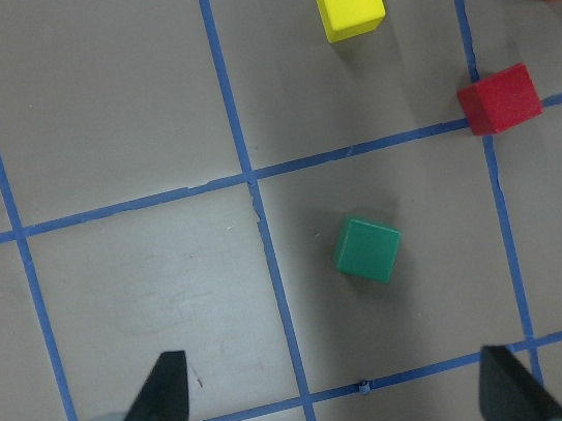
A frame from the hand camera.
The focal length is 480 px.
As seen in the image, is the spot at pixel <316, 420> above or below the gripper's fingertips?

below

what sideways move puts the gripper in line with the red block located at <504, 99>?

right 17.4 cm

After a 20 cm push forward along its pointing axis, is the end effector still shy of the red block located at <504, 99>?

yes

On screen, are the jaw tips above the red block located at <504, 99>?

no

